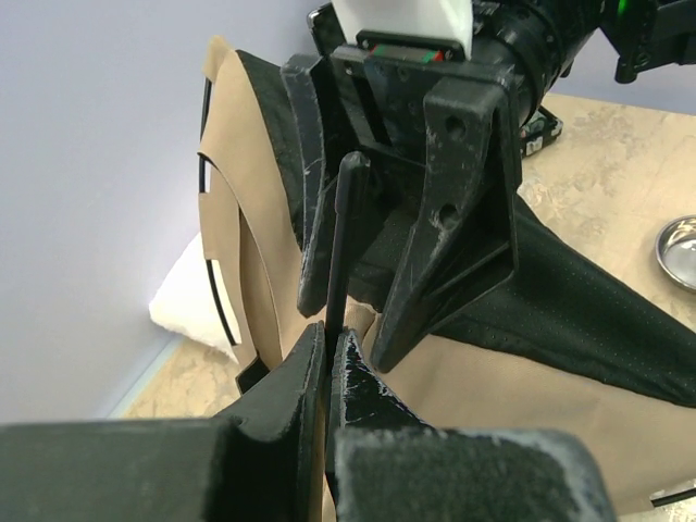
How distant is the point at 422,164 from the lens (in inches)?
7.23

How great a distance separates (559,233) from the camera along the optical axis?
61.2 cm

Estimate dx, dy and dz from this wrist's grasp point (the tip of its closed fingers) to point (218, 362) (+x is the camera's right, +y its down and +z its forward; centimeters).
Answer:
(-19.7, 12.3, 48.5)

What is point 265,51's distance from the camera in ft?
2.14

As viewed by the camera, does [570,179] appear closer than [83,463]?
No

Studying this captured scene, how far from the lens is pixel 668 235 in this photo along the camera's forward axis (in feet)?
1.81

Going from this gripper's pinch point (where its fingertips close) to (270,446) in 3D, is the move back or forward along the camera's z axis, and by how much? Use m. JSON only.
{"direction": "back", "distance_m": 0.106}

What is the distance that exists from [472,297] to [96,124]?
1.664ft

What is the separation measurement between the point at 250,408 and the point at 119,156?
1.836 ft

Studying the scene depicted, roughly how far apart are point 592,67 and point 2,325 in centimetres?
93.9

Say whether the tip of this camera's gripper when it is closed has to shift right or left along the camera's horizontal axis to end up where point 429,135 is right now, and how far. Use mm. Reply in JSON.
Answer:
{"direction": "right", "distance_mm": 33}

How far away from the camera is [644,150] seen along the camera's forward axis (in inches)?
25.70

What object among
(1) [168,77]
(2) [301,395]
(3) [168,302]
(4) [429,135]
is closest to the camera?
(2) [301,395]

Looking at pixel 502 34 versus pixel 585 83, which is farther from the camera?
pixel 585 83

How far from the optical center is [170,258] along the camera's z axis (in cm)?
64.9

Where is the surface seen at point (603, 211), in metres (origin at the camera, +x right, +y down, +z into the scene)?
(0.362, -0.077, 0.613)

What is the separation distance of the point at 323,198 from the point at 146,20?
1.540ft

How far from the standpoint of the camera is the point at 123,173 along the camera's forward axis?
0.55 meters

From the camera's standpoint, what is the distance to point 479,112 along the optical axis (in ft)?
0.41

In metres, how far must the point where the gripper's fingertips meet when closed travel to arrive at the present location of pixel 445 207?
0.06

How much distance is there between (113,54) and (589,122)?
71.5 centimetres

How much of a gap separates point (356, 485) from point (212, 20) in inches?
26.31

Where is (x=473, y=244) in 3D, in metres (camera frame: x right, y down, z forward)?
(0.051, -0.009, 0.183)

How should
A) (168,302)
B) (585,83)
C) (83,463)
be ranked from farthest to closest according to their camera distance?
(585,83)
(168,302)
(83,463)

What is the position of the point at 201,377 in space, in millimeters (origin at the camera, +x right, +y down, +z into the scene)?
(-228, 168, 627)

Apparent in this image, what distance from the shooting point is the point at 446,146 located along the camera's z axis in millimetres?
138

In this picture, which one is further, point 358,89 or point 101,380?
point 101,380
